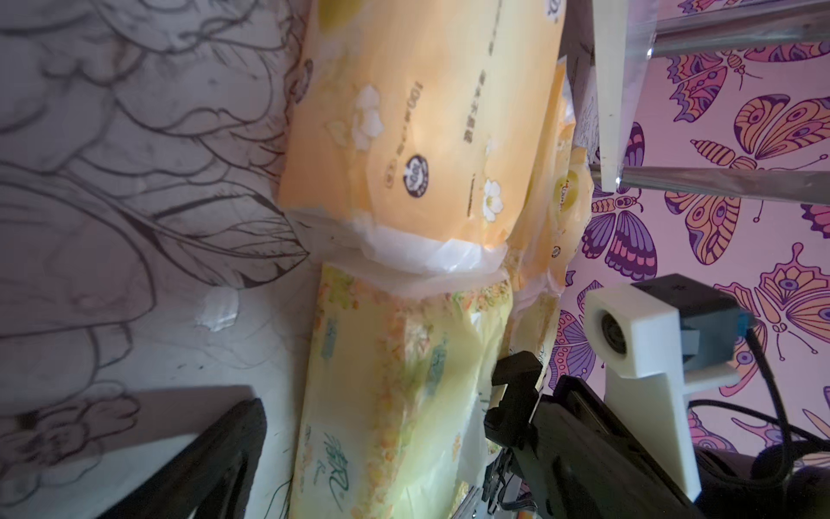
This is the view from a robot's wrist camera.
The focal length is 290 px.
sideways alignment to the orange tissue pack @ <421, 134> = 0.5 centimeters right.
up-down alignment to the orange tissue pack @ <421, 134>, tool frame = 8.0 centimeters up.
fingertip plane to the orange tissue pack @ <421, 134> = 1.7 centimeters.
